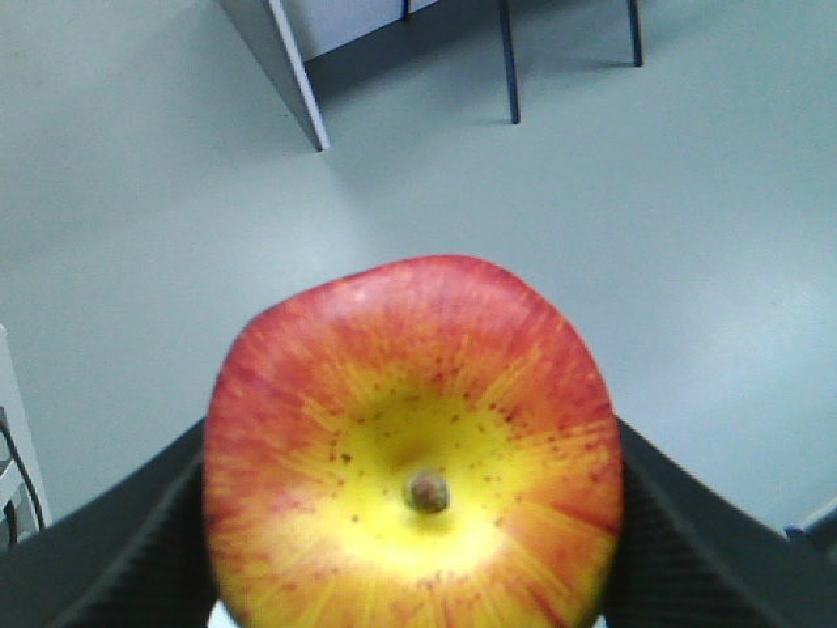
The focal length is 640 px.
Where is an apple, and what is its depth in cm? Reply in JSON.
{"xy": [413, 461], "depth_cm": 10.1}
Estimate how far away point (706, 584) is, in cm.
7.6
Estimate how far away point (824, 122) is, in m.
1.469
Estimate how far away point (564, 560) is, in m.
0.094
